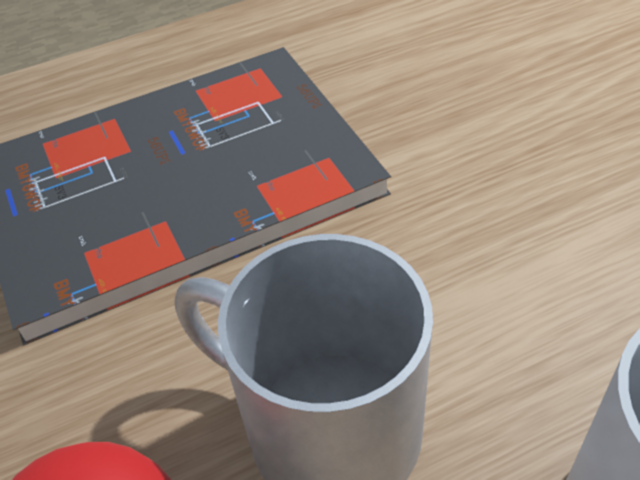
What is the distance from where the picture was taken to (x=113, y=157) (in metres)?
0.457

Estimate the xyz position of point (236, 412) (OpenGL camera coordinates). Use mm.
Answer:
(-40, -82, -355)

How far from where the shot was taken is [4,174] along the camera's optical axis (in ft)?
1.488

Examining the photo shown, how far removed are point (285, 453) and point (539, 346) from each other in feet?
0.493

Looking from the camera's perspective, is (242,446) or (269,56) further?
(269,56)

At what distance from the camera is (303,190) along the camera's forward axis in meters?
0.429

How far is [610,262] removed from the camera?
0.400 m

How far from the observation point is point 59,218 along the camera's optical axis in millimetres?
426

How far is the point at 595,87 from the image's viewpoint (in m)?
0.496

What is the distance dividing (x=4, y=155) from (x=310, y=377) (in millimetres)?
248

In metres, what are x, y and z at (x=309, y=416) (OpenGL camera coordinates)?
(-0.004, -0.060, -0.255)

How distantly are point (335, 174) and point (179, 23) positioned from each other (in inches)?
8.87

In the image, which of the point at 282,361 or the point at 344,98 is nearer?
the point at 282,361

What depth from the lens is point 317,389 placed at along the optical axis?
0.356 metres

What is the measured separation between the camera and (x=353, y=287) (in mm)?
323

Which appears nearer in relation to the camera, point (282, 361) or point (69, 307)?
point (282, 361)

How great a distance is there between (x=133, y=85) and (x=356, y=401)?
0.352 meters

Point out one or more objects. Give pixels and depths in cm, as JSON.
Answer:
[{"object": "book", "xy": [171, 189], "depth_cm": 43.6}]
